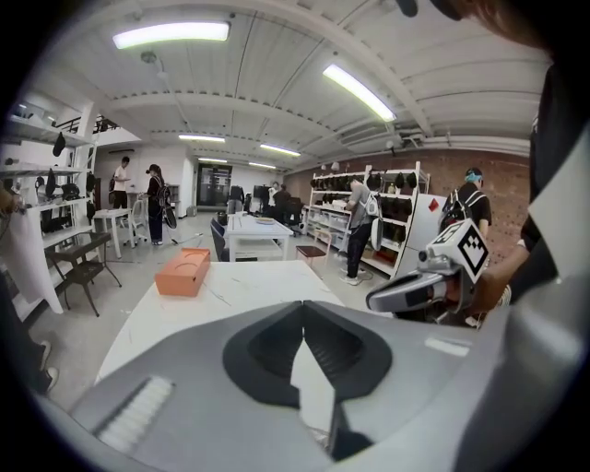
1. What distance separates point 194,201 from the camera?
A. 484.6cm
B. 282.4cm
A
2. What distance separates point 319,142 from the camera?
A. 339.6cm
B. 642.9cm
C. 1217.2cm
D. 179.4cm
A
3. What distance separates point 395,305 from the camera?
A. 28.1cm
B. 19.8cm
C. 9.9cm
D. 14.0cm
D
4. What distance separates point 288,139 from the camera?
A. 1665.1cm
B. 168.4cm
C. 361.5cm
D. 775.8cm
C
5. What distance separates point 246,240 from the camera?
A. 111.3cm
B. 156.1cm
B
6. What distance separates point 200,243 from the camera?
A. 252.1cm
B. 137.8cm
A
